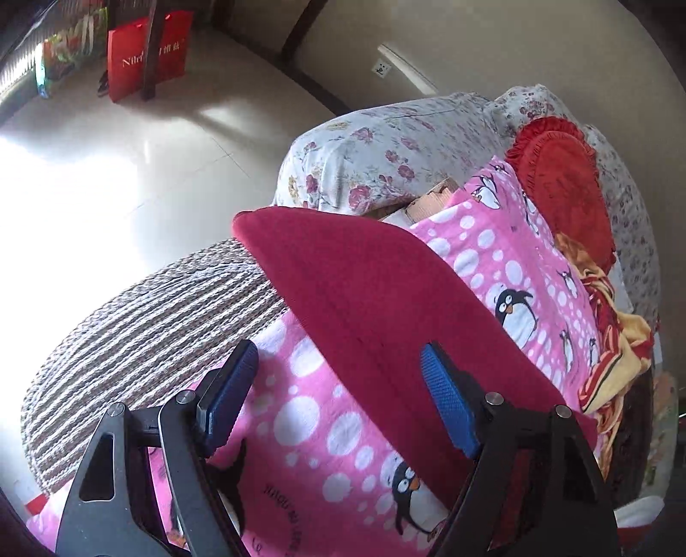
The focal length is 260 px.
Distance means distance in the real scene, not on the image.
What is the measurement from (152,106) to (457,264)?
113.2 centimetres

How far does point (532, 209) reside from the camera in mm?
413

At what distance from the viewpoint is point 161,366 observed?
9.4cm

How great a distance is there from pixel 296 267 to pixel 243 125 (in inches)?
37.13

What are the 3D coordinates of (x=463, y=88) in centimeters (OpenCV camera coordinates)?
(49.7, -77.4, 76.4)

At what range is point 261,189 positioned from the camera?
2.501ft

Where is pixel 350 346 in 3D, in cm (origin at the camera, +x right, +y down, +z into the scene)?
(0.5, 3.1, 12.2)

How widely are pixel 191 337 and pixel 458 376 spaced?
4.50 inches

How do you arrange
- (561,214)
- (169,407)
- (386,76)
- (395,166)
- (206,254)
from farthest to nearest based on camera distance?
1. (386,76)
2. (561,214)
3. (395,166)
4. (206,254)
5. (169,407)

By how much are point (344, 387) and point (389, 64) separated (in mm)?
1287

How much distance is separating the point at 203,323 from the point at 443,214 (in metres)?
0.17

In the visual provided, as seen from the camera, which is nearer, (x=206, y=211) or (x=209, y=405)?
(x=209, y=405)

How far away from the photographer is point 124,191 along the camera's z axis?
1.783ft

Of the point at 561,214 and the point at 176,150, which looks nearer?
the point at 561,214

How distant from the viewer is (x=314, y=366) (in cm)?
11.4

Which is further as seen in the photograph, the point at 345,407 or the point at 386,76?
the point at 386,76

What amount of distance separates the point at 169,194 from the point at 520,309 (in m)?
0.81

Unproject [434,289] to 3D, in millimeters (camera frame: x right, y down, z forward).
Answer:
(57, 6, 153)

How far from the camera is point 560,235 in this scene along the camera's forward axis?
1.334 ft

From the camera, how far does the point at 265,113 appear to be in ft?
2.91

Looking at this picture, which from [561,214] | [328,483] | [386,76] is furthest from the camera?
[386,76]

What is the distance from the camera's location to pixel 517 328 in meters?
0.17

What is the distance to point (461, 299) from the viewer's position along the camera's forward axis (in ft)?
0.51
